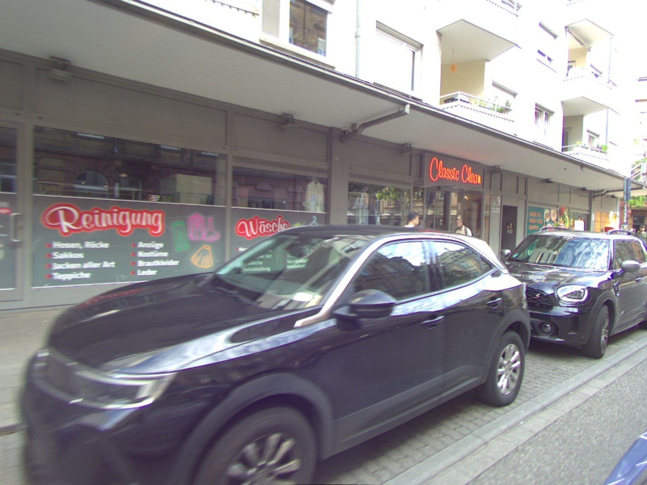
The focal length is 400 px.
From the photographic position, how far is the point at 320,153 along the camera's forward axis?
8.65 metres

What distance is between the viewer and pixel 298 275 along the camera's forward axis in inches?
155

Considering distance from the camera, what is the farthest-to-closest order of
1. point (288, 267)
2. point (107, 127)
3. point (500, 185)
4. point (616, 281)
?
1. point (500, 185)
2. point (107, 127)
3. point (616, 281)
4. point (288, 267)

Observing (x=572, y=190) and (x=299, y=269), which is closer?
(x=299, y=269)

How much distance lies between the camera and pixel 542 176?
49.5 ft

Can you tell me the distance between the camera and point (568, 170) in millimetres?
14235

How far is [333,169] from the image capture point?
8746mm

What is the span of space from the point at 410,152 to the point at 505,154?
3299 millimetres

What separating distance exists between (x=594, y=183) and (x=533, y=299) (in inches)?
615

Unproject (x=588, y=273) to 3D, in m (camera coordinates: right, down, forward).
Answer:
(3.43, 0.39, 5.14)

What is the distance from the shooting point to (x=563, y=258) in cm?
694

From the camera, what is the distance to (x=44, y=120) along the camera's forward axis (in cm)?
563

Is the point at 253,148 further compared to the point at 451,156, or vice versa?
the point at 451,156

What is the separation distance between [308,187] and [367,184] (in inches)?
73.6

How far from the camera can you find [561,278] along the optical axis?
4989 mm

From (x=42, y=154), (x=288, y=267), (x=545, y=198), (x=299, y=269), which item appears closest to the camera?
(x=288, y=267)

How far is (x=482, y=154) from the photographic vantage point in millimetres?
11568

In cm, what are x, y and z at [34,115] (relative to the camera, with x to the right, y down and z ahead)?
(-396, -167, 554)

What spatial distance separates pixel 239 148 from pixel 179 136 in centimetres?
110

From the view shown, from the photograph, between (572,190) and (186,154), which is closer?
(186,154)

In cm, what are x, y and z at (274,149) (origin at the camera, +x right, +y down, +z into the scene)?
(-96, -176, 791)

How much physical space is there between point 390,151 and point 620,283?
5.89 m

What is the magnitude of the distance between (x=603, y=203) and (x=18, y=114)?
22795 mm
